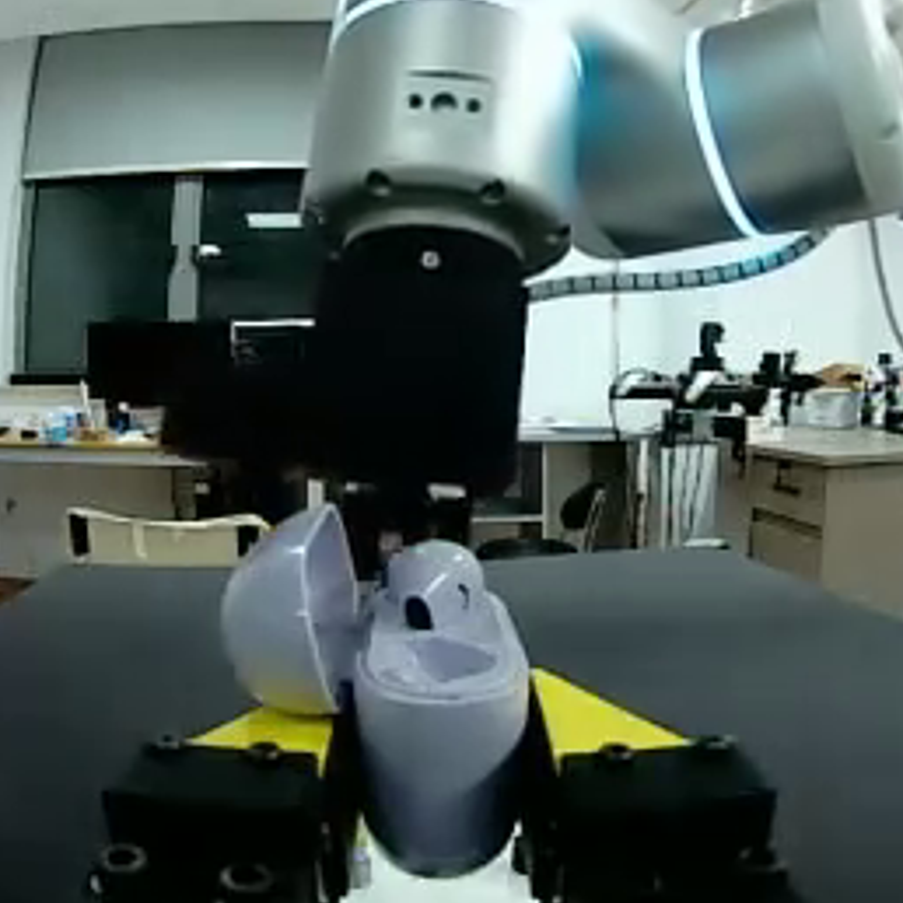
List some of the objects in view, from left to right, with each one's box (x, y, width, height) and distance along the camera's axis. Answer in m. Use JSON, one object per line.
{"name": "beige chair", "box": [66, 508, 204, 59], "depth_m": 1.373}
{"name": "black computer monitor", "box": [88, 322, 143, 84], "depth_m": 2.563}

